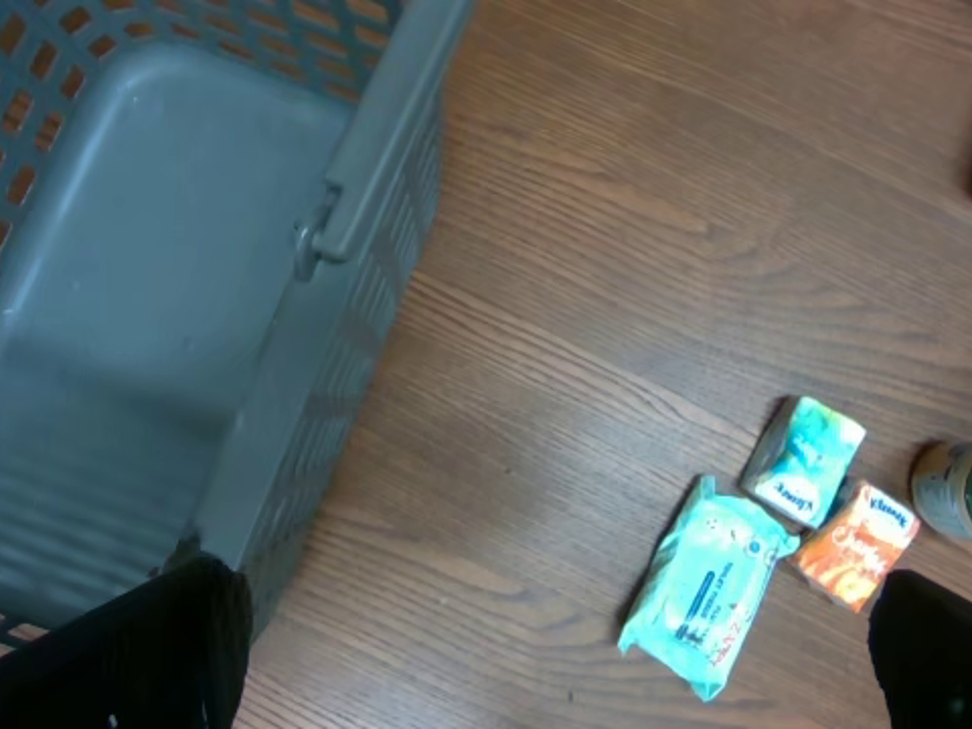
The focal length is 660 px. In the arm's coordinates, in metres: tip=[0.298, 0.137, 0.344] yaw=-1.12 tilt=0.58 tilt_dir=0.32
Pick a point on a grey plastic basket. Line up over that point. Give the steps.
Grey plastic basket: at (110, 304)
Where the gripper would land: (507, 479)
Gap right in the image ≈ -0.254 m
Gap up in the image ≈ 0.107 m
Image right, in the arm's axes = (cos(yaw), sin(yaw)) = (cos(-1.12), sin(-1.12)) = (0.436, -0.900)
Image up, in the arm's axes = (-sin(yaw), cos(yaw)) = (0.900, 0.436)
Move = gap right × image right + gap up × image up = -0.254 × (0.436, -0.900) + 0.107 × (0.900, 0.436) = (-0.014, 0.275) m
Goal = tip + move = (0.298, 0.137) + (-0.014, 0.275) = (0.284, 0.412) m
Length of the move = √((-0.014)² + 0.275²) = 0.275 m
Lined up already (within 0.02 m)? 0.275 ≥ 0.02, so no
